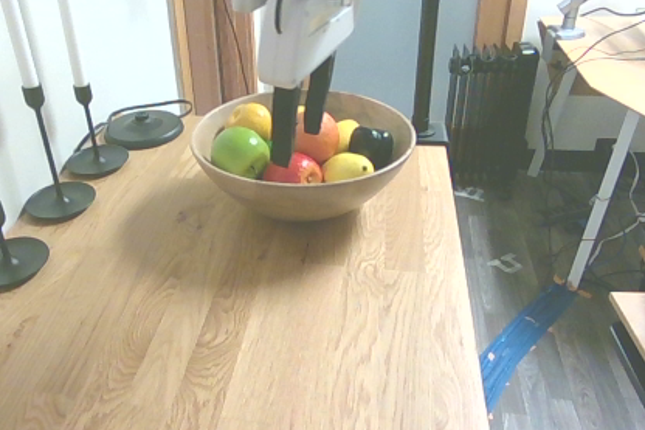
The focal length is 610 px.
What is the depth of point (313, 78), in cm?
65.8
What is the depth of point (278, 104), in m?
0.58
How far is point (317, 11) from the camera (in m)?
0.54
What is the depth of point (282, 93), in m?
0.57
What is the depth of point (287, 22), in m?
0.50
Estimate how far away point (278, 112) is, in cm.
58.4
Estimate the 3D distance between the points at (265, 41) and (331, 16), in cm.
10.3
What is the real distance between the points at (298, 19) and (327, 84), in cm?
17.3
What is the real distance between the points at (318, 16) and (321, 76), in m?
0.11
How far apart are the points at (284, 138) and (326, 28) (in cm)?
11.1
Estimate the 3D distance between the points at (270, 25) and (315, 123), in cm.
19.5
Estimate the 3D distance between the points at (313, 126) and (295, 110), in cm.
11.3
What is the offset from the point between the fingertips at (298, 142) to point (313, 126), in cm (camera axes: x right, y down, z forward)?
2.0, -1.9, 2.9
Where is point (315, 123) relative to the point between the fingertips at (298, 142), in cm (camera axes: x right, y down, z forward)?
2.1, -2.2, 2.7
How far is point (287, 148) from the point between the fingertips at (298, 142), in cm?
5.2
